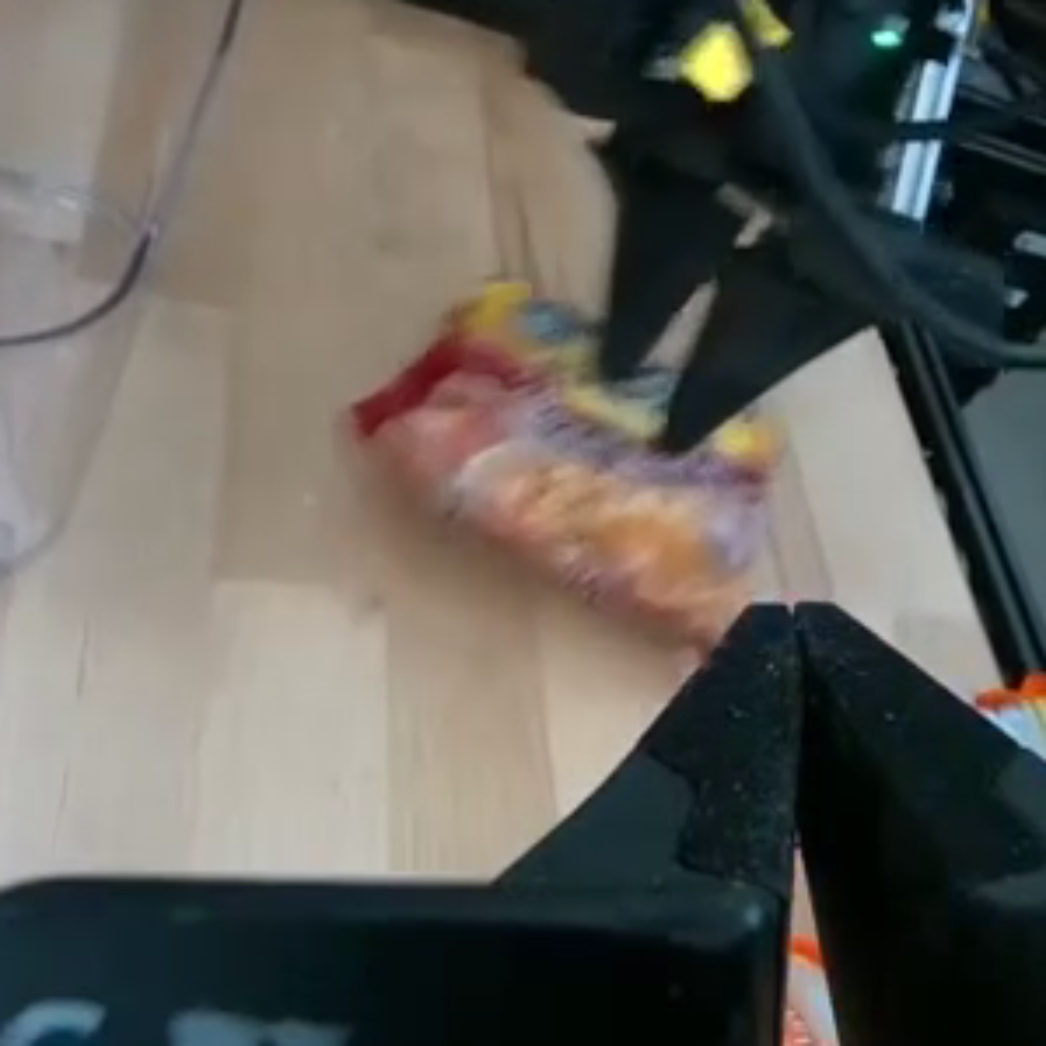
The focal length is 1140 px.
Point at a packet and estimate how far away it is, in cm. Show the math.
Pixel: (582, 491)
Edge pixels: (414, 362), (756, 553)
Span in pixels = sqrt((756 - 414)^2 + (553 - 362)^2) = 392 px
True span: about 12.7 cm
Depth = focal length * true span / span in pixels = 1140 * 12.7 / 392 = 36.9 cm
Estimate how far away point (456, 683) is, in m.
0.33
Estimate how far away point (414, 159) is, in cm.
46.1
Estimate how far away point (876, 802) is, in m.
0.07
